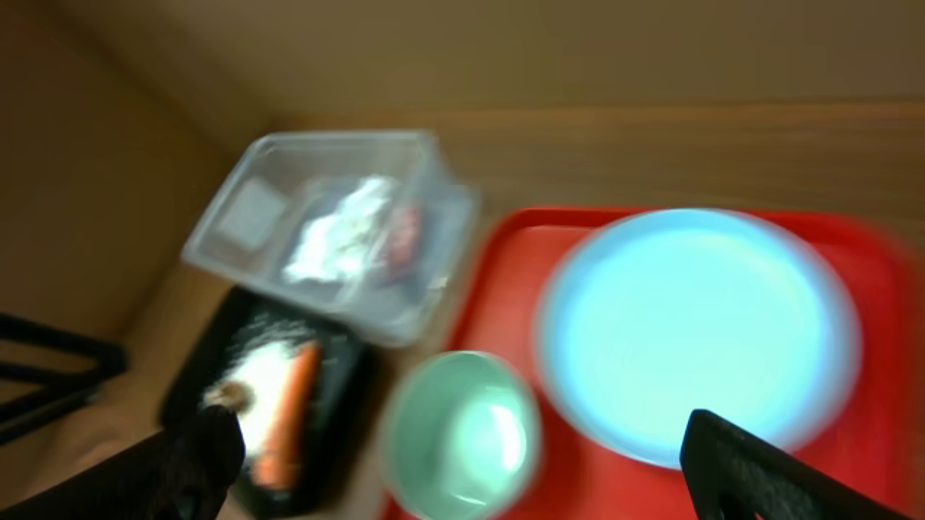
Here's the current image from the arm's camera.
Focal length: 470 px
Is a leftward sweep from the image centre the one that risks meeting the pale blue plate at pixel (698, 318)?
no
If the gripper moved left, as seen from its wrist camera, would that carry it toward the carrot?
yes
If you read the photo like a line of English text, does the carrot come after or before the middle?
before
